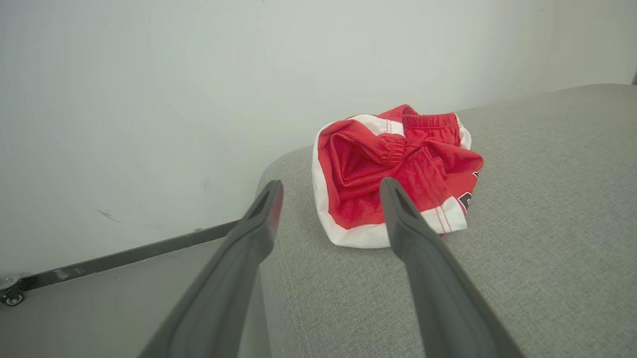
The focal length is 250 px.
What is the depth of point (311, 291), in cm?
25.2
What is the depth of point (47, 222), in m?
0.666
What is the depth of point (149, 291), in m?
0.700
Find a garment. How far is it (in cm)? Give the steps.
Position in the image: (405, 145)
Opposite edges: (314, 193), (480, 157)
Apparent span = sqrt((480 - 314)**2 + (193 - 157)**2) = 170 px
Real span ~ 19.2 cm
Depth = focal length * real span / apparent span = 250 * 19.2 / 170 = 28.2 cm
